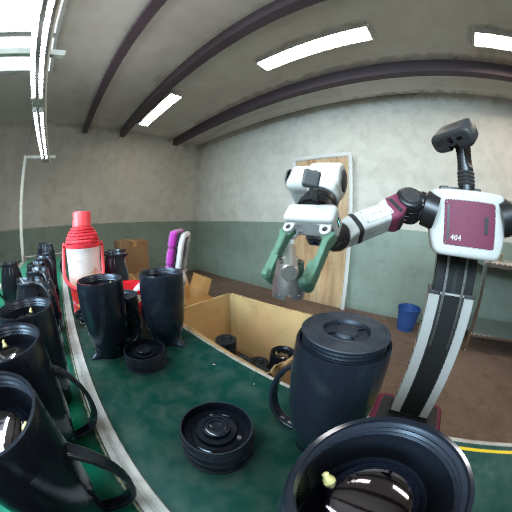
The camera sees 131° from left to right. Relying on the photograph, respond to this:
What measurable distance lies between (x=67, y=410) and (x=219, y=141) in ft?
15.668

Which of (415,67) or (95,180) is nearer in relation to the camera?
(415,67)

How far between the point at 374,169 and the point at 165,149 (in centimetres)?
389.4

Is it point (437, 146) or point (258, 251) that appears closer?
point (437, 146)

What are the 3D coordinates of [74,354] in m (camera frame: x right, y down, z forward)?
(-0.521, 0.283, 0.452)

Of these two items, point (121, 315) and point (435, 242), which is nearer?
point (121, 315)

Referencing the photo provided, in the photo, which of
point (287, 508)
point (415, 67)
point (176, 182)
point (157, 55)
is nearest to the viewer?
point (287, 508)

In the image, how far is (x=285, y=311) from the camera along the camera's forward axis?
1214mm

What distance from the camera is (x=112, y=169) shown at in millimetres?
3291

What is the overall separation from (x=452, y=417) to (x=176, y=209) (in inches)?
202.01

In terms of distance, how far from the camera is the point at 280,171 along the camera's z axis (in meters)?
3.321

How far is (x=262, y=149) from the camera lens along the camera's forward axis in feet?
11.476

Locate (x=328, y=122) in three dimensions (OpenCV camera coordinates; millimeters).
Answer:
(1027, -1890, 2682)

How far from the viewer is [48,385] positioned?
0.561ft

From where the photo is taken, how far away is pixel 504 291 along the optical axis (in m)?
1.394

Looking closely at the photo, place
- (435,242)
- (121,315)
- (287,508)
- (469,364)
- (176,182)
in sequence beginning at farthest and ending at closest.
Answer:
1. (176,182)
2. (469,364)
3. (435,242)
4. (121,315)
5. (287,508)

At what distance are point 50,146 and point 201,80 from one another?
277.0 cm

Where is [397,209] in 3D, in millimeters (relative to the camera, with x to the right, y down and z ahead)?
(410, -135, 553)

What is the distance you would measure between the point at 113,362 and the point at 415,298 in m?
2.891

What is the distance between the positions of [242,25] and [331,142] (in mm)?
1973

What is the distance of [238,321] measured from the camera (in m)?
1.433

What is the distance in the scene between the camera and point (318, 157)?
275.7 cm

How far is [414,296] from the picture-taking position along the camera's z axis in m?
2.211
